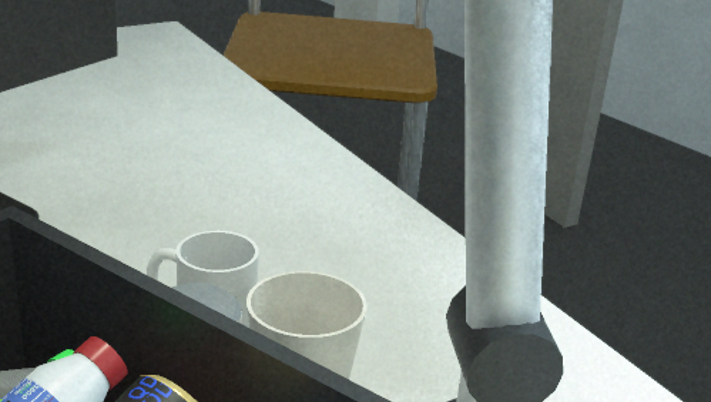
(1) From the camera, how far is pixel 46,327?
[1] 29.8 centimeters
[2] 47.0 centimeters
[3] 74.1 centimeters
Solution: [3]
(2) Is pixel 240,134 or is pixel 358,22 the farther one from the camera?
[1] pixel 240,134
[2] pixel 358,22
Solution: [2]
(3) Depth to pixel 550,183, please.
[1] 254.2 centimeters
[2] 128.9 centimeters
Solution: [1]
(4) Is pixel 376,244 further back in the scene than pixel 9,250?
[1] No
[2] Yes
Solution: [2]
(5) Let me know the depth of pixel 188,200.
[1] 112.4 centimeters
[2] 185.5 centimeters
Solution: [1]
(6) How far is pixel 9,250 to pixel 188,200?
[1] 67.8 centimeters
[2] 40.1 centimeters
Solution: [2]
